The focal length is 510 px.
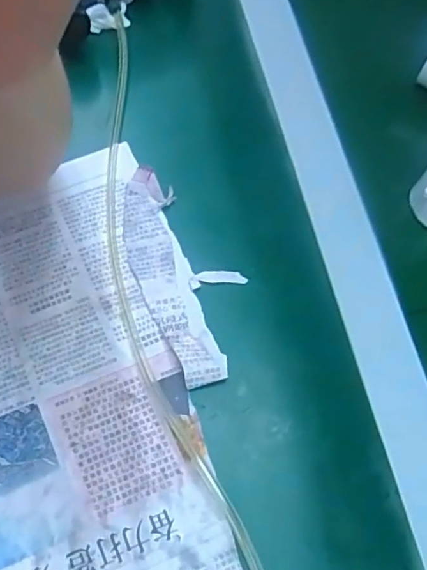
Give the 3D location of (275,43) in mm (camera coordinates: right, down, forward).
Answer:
(49, -201, 488)

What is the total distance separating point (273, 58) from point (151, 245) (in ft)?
0.73

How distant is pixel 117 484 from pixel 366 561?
0.481 feet

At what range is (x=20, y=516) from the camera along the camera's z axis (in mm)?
269

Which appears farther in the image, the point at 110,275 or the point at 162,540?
the point at 110,275

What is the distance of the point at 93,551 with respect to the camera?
0.860 ft

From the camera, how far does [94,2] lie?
436 mm

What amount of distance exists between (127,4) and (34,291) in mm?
261

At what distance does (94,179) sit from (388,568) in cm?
31.5

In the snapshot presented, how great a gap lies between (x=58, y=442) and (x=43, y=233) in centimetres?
14.7

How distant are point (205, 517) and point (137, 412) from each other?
0.07m

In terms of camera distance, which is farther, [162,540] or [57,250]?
[57,250]

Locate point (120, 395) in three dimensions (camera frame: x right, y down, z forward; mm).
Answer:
(-59, 70, 309)

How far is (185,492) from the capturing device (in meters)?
0.28

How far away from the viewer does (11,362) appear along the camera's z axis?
1.022 ft

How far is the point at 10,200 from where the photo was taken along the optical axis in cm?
36.4

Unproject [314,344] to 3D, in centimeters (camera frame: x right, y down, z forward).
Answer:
(6.9, 4.4, 36.6)

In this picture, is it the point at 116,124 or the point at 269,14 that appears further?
the point at 269,14

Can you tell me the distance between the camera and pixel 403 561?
277mm

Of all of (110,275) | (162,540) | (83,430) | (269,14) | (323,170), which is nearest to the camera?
(162,540)

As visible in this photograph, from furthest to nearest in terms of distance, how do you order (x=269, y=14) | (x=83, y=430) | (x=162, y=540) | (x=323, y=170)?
1. (x=269, y=14)
2. (x=323, y=170)
3. (x=83, y=430)
4. (x=162, y=540)

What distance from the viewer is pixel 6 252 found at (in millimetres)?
346

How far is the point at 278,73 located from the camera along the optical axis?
18.58 inches
